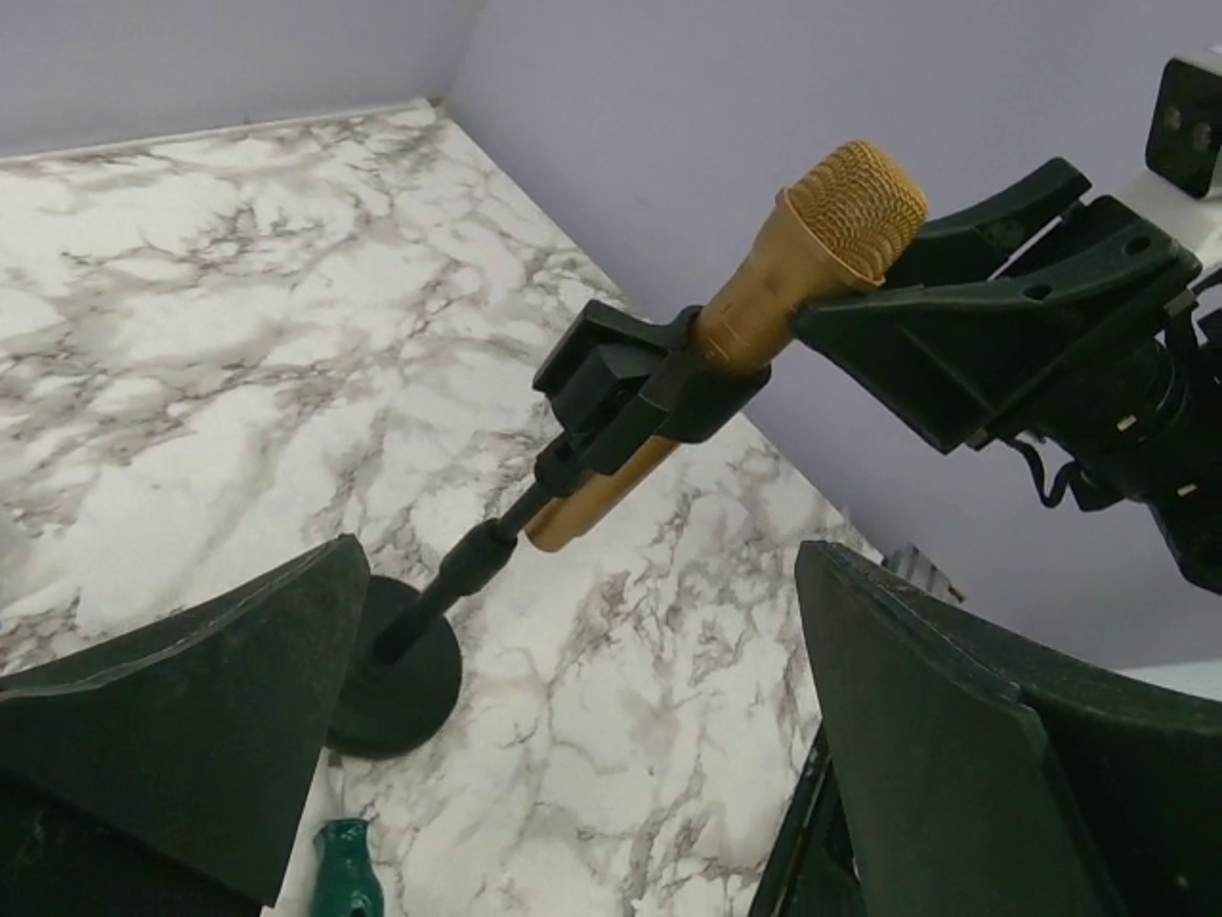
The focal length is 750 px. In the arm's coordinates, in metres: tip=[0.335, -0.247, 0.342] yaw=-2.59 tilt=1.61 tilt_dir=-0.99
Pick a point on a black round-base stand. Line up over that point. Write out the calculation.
Black round-base stand: pixel (392, 707)
Where the gripper would land: (253, 895)
Error right in the picture ≈ 0.041 m
Error up in the picture ≈ 0.095 m
Picture right, in the arm's axes = (cos(yaw), sin(yaw)) = (cos(-2.59), sin(-2.59)) = (-0.852, -0.524)
Picture up, in the arm's axes = (-sin(yaw), cos(yaw)) = (0.524, -0.852)
Move = error right × picture right + error up × picture up = 0.041 × (-0.852, -0.524) + 0.095 × (0.524, -0.852) = (0.015, -0.102) m
Target = tip + move = (0.335, -0.247) + (0.015, -0.102) = (0.350, -0.349) m
Distance to move = √(0.015² + (-0.102)²) = 0.103 m
Already lined up (within 0.02 m)? 0.103 ≥ 0.02, so no
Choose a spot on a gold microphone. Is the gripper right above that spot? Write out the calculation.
Gold microphone: pixel (842, 224)
Where the gripper would land: (253, 895)
Error right in the picture ≈ 0.074 m
Error up in the picture ≈ 0.143 m
Picture right, in the arm's axes = (cos(yaw), sin(yaw)) = (cos(-2.59), sin(-2.59)) = (-0.852, -0.524)
Picture up, in the arm's axes = (-sin(yaw), cos(yaw)) = (0.524, -0.852)
Move = error right × picture right + error up × picture up = 0.074 × (-0.852, -0.524) + 0.143 × (0.524, -0.852) = (0.012, -0.161) m
Target = tip + move = (0.335, -0.247) + (0.012, -0.161) = (0.347, -0.408) m
Distance to move = √(0.012² + (-0.161)²) = 0.161 m
Lined up (within 0.02 m)? 0.161 ≥ 0.02, so no
